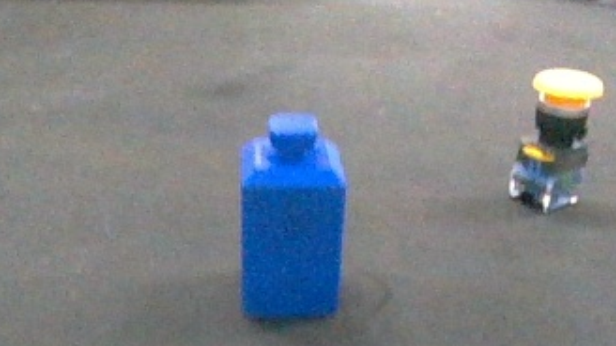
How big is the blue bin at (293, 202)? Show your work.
Real size ≈ 9.5 cm
Opposite edges: (292, 113), (295, 316)
Size in pixels = √((295 − 292)² + (316 − 113)²) = 203 px
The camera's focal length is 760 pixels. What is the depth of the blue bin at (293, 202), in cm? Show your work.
Distance from the camera = focal length × real size ÷ size in pixels = 760 × 9.5 ÷ 203 = 35.6 cm
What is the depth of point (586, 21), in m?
0.974
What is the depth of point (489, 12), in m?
1.003
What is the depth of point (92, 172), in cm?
51.6
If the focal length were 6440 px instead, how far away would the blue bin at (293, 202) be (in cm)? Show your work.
Distance from the camera = focal length × real size ÷ size in pixels = 6440 × 9.5 ÷ 203 = 301.4 cm
